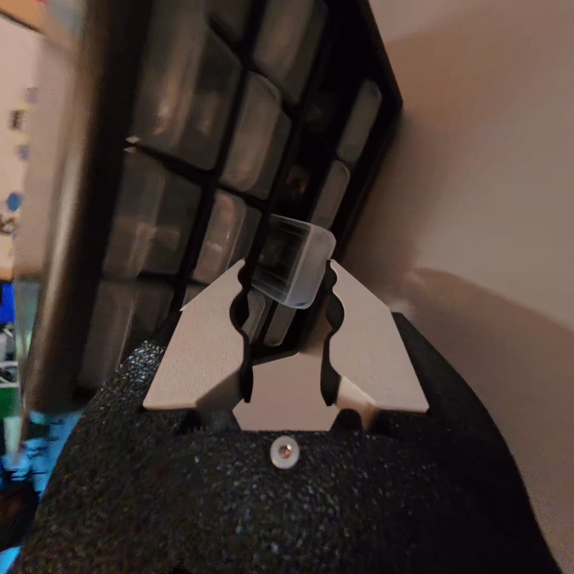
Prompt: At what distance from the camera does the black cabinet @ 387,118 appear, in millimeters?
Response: About 210 millimeters

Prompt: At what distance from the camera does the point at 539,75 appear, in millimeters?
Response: About 167 millimeters

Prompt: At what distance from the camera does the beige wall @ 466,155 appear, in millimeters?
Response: About 190 millimeters

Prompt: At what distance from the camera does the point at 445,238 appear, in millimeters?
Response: About 195 millimeters

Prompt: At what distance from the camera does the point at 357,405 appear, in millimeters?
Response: About 66 millimeters

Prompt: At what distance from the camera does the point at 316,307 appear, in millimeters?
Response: About 251 millimeters

